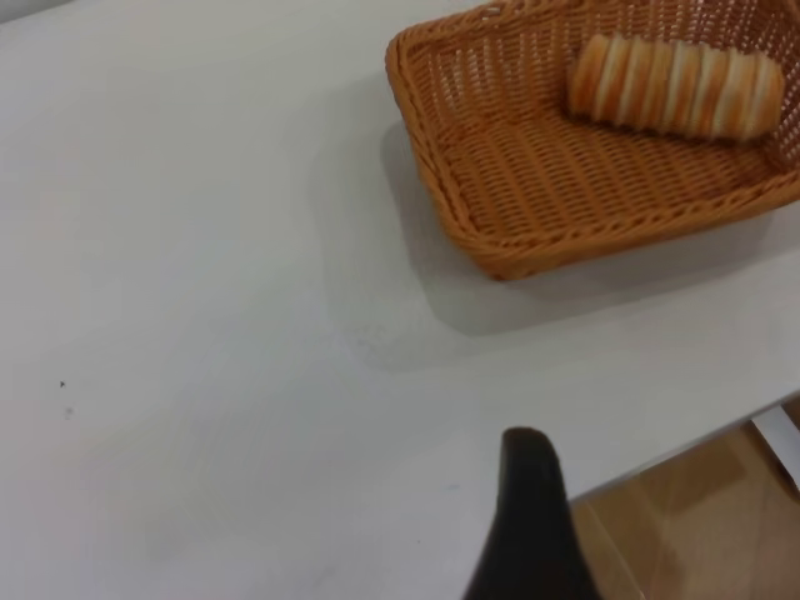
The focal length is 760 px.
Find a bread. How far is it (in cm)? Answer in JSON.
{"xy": [674, 84], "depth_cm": 53.9}
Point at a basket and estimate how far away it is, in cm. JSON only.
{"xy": [524, 236], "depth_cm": 44.1}
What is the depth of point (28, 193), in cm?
58.4
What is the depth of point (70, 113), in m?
0.622
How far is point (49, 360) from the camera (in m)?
0.517
